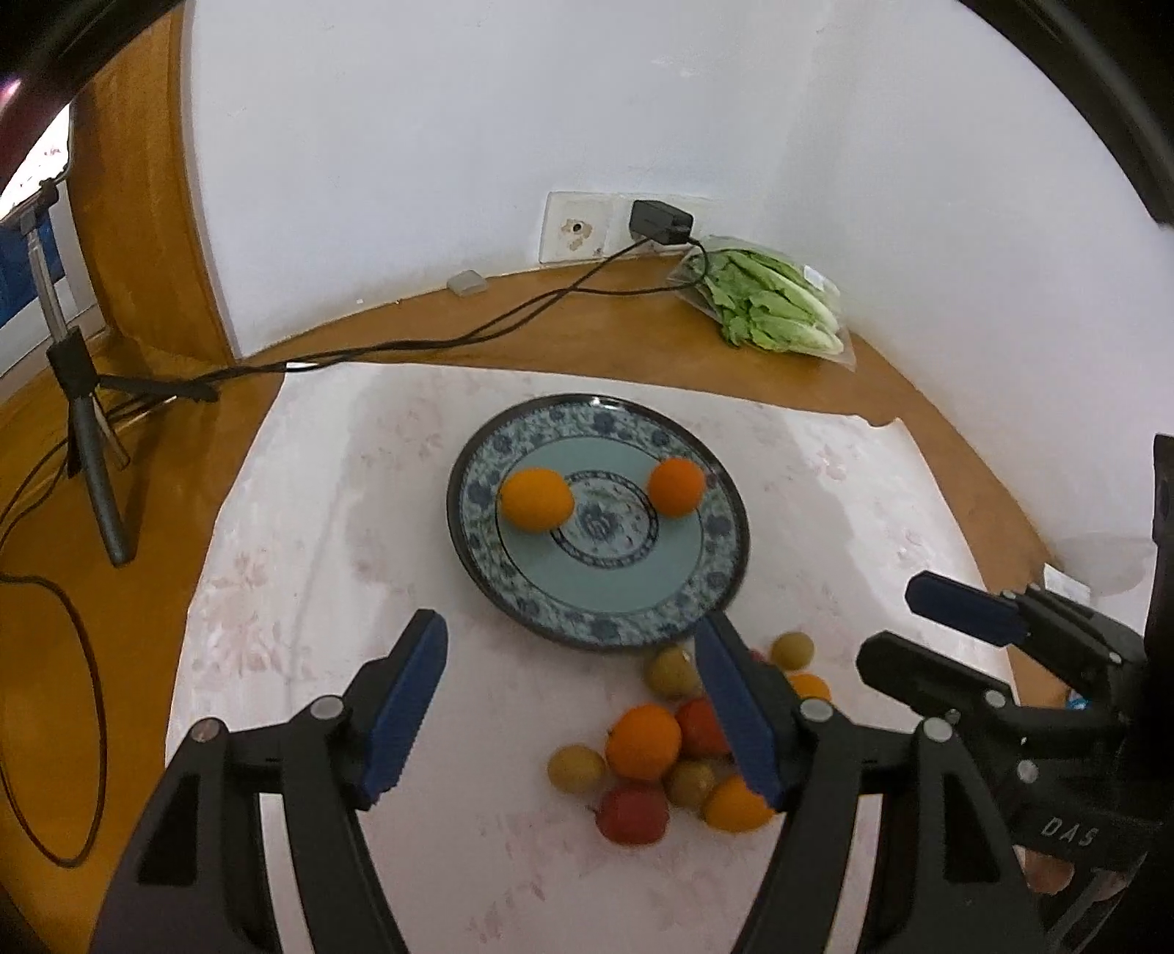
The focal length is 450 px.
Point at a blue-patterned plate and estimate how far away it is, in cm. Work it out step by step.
Pixel: (621, 577)
Edges: (451, 473), (744, 571)
Size in the image = √((744 - 451)² + (571 - 473)²) = 309 px
Physical size ≈ 17.4 cm
Depth = focal length · physical size / size in the image = 450 · 17.4 / 309 = 25.3 cm
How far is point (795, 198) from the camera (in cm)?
52.0
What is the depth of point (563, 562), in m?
0.241
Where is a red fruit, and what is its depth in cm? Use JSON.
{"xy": [633, 813], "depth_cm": 15.0}
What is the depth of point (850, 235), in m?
0.483
